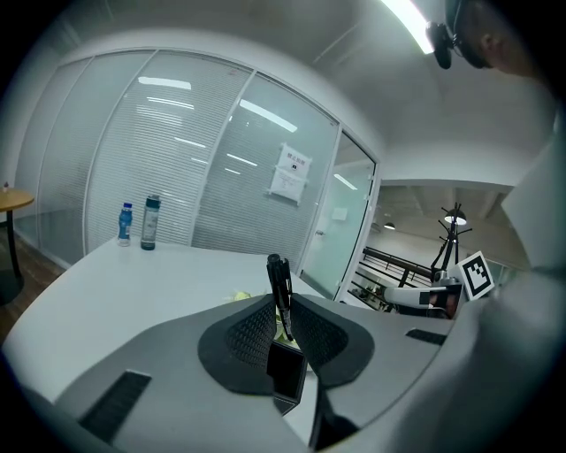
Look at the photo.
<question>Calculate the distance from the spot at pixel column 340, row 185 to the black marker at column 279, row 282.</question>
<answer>240.5 centimeters</answer>
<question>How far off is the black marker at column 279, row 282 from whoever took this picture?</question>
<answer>10.1 centimeters</answer>
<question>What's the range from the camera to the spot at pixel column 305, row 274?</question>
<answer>251.6 centimeters</answer>
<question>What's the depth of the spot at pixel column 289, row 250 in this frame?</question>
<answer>133.9 centimeters</answer>
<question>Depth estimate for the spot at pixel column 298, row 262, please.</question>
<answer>141.3 centimeters</answer>
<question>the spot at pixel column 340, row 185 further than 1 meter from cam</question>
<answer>yes</answer>
